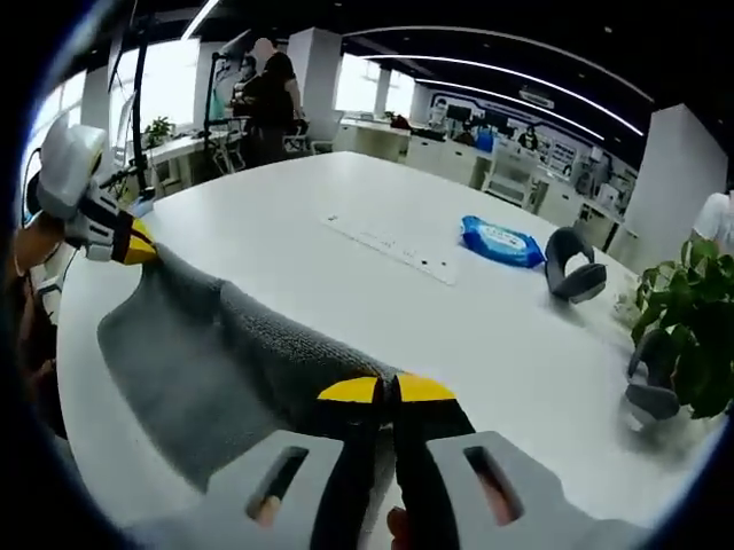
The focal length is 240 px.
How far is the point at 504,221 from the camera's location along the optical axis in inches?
23.27

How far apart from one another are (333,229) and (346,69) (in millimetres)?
5642

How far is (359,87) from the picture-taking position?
4.557 m

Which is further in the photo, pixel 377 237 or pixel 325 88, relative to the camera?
pixel 325 88

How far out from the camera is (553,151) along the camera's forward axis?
4.306m

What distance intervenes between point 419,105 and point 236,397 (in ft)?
24.178

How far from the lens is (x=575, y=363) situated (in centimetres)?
23.1

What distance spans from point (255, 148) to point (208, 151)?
0.488 m

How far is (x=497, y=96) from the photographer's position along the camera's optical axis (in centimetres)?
455.5

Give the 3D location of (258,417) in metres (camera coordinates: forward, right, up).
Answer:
(0.157, -0.102, -0.127)

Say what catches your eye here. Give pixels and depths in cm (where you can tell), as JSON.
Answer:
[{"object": "blue wipes packet", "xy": [502, 241], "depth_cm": 42.9}, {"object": "person", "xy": [270, 96], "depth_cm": 149.9}, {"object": "grey headset", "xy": [575, 266]}, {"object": "leafy potted plant", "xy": [688, 332]}]

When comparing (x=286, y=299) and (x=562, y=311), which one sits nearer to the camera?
(x=286, y=299)

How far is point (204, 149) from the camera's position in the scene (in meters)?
1.345

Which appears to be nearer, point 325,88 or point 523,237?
point 523,237

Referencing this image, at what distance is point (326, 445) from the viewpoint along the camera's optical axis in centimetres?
5.3

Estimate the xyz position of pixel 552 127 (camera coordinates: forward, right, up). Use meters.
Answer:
(4.117, 4.259, 3.446)

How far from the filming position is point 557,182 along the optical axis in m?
1.846

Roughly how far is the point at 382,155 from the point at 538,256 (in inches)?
136.25
